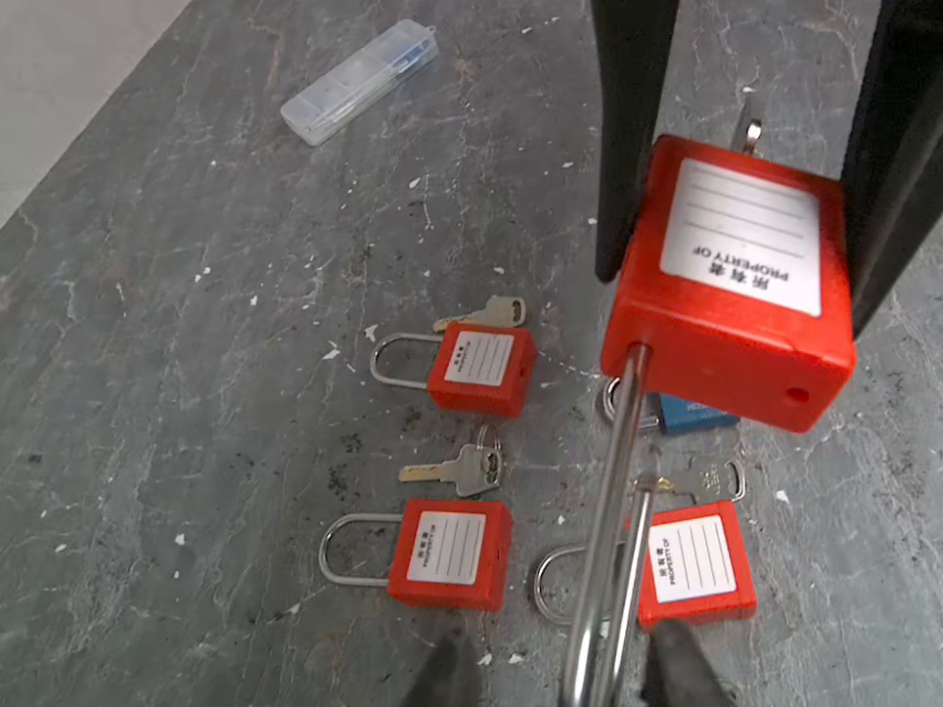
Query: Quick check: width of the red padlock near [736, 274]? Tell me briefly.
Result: The estimated width of the red padlock near [736, 274] is 1.5 inches.
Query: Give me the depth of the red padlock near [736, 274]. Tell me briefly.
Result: Looking through the camera, the red padlock near [736, 274] is about 4.2 inches away.
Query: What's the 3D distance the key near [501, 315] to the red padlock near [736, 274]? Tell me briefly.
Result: The distance separating the key near [501, 315] and the red padlock near [736, 274] is roughly 10.4 inches.
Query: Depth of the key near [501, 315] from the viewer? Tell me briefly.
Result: Measured from the camera, the key near [501, 315] is 14.3 inches away.
